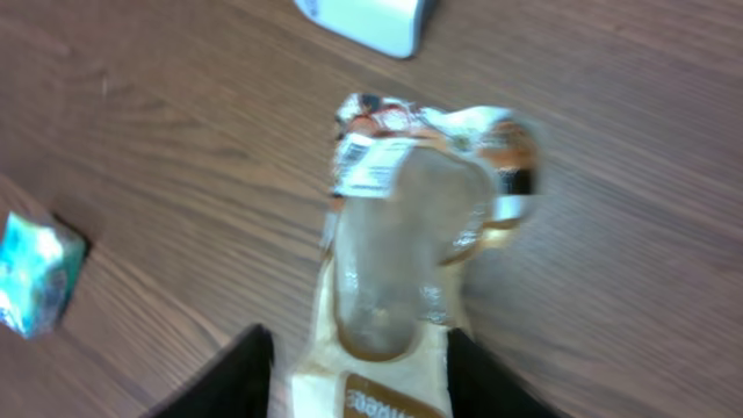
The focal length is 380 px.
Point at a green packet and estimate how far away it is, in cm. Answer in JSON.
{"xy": [42, 250], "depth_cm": 26.3}
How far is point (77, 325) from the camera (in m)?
0.291
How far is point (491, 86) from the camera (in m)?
0.239
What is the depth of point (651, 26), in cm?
22.2
